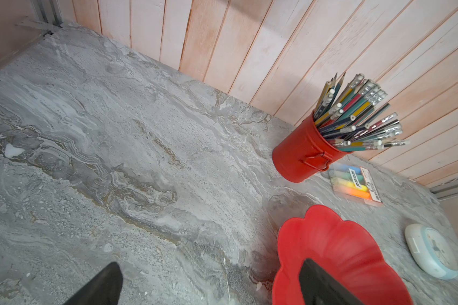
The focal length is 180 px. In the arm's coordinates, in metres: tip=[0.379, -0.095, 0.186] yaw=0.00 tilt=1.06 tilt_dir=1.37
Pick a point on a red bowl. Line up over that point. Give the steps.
Red bowl: pixel (326, 239)
Spot straight below the gripper: (164, 283)
Offset right in the image ≈ 0.278 m
Offset up in the image ≈ 0.062 m
Image right, in the arm's axes = (cos(yaw), sin(yaw)) = (cos(0.00), sin(0.00)) = (1.000, 0.000)
Image up, in the arm's axes = (-sin(yaw), cos(yaw)) = (0.000, 1.000)
Move = offset right × image right + offset up × image up = 0.278 × (1.000, 0.000) + 0.062 × (0.000, 1.000) = (0.278, 0.062) m
New position = tip + move = (0.379, -0.095) + (0.278, 0.062) = (0.657, -0.033) m
Distance to move = √(0.278² + 0.062²) = 0.285 m
Lined up before the move (within 0.02 m)? 0.285 ≥ 0.02, so no
